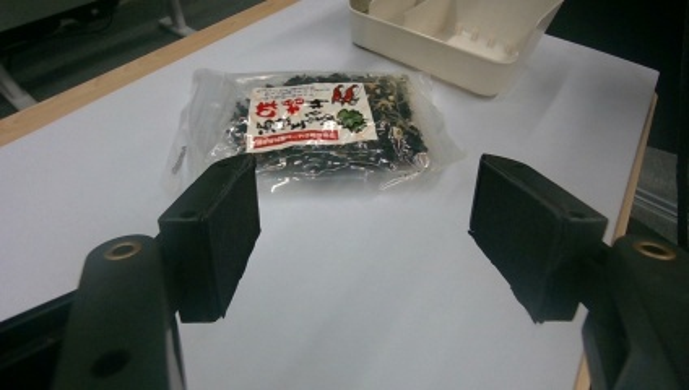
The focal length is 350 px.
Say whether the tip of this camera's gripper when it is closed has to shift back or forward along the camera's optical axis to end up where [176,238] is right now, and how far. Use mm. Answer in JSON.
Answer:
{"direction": "back", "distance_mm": 35}

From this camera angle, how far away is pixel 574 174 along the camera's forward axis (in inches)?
13.69

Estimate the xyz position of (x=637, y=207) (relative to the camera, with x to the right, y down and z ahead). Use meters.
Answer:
(1.051, 0.042, 1.253)

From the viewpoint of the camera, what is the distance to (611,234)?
1.002 feet

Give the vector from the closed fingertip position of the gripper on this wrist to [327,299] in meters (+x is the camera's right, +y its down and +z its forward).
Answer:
(-0.017, 0.080, 0.147)

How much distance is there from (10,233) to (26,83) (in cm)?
167.4

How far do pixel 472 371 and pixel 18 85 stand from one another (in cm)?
184.8

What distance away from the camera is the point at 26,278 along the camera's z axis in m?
0.26

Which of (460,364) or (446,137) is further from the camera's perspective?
(446,137)

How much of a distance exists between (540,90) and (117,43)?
195.0cm

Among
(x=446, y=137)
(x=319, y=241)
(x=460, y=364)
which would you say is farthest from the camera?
(x=446, y=137)

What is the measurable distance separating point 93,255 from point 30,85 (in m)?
1.93

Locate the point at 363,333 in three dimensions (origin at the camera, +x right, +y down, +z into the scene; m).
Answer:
(0.013, 0.095, 0.241)

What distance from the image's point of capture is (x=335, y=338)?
238mm

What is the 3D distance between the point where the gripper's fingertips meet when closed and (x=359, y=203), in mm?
205

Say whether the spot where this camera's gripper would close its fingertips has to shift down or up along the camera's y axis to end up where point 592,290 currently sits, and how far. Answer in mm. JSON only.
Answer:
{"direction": "down", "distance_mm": 24}

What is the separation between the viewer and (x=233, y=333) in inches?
9.32

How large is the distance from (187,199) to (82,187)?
302 mm

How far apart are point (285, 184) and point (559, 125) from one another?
12.37 inches

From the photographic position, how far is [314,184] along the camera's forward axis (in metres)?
0.32

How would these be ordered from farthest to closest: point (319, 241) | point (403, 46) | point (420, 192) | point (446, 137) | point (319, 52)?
point (319, 52) → point (403, 46) → point (446, 137) → point (420, 192) → point (319, 241)

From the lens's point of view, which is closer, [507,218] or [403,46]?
[507,218]

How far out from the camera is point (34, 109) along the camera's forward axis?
1.271ft

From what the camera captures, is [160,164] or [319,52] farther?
[319,52]

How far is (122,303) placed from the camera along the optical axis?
0.06 meters

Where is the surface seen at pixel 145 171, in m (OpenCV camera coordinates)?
(-0.184, -0.022, 0.324)

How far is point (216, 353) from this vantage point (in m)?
0.23
